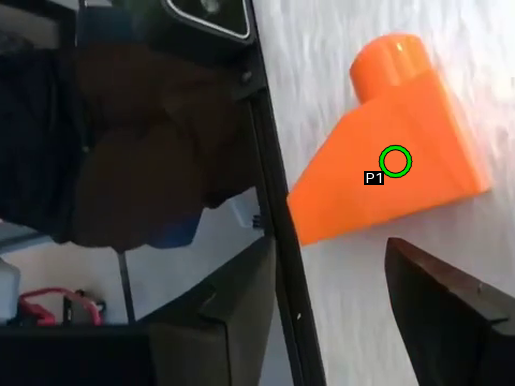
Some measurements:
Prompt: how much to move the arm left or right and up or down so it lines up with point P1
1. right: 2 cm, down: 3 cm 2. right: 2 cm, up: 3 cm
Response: 2

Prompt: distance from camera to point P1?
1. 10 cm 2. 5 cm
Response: 1

